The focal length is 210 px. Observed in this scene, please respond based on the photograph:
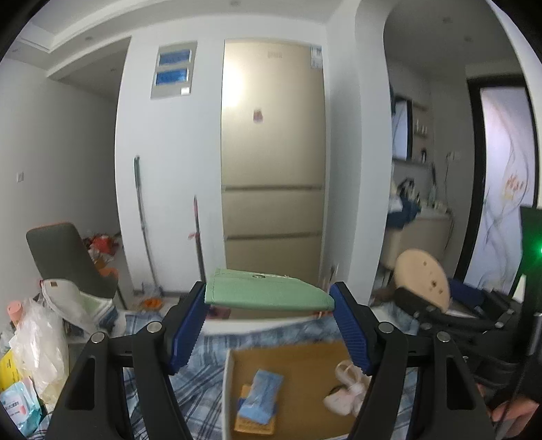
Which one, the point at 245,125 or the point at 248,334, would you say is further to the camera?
the point at 245,125

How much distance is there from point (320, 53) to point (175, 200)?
1.37m

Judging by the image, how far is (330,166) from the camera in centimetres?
155.1

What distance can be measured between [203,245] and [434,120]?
2527mm

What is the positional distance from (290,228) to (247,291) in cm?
99.0

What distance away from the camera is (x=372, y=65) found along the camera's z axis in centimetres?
98.4

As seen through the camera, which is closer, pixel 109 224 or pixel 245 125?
pixel 245 125

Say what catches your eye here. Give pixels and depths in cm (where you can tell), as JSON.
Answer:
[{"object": "fridge", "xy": [274, 168], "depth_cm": 100.5}, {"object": "mop", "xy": [138, 175], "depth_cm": 135.7}, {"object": "open cardboard box", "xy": [291, 386], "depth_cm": 26.8}, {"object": "flat green pouch", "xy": [267, 292], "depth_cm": 10.7}, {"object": "plastic bag", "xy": [38, 334]}, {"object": "blue packet", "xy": [260, 390], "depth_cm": 22.3}]

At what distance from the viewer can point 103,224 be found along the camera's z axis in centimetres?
257.2

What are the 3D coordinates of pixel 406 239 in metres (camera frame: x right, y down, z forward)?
(0.960, 0.127, 1.277)

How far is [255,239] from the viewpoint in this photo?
1078mm

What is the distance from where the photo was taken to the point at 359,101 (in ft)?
3.48

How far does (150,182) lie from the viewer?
54.86 inches

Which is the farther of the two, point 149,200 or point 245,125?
point 149,200

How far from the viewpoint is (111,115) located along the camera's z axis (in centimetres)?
249.1

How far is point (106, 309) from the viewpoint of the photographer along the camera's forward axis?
35.6 centimetres

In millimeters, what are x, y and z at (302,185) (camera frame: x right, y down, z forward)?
(156, -172, 1043)

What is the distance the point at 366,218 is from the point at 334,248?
389mm
